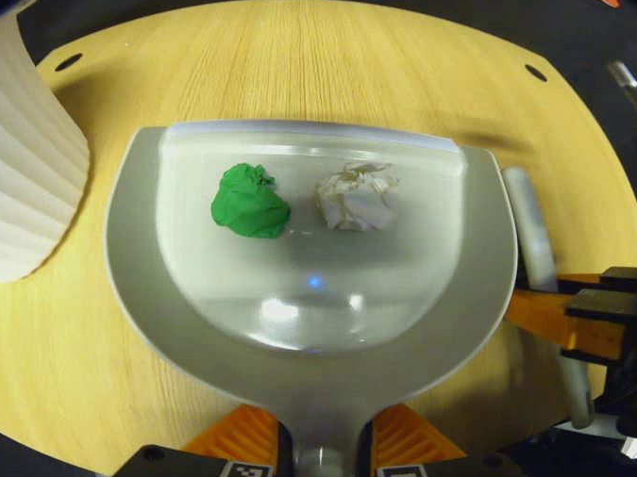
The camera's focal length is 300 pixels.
Using depth, how far is the pale grey dustpan near column 312, row 365 from the green paper ball near column 249, row 202?
10.3 centimeters
Ignore everything else; how wide is the white paper ball near column 359, row 196?
4.5 centimeters
